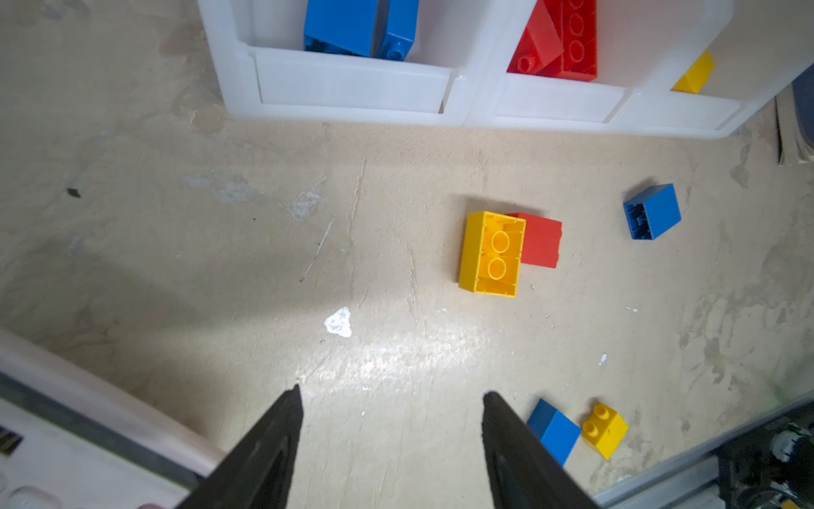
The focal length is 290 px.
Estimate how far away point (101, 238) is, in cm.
14.1
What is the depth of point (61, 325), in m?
0.14
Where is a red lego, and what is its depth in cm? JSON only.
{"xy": [544, 230], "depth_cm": 20.1}
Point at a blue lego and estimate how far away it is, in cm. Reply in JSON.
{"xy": [654, 214], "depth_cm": 23.3}
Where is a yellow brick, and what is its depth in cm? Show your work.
Position in the image: (493, 239)
Endpoints: (486, 294), (497, 214)
Size in pixels = √((497 - 486)² + (294 - 214)²) = 81 px
Actual size ≈ 4.8 cm
Depth = focal length × actual size / size in pixels = 290 × 4.8 / 81 = 17.2 cm
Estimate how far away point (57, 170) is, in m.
0.14
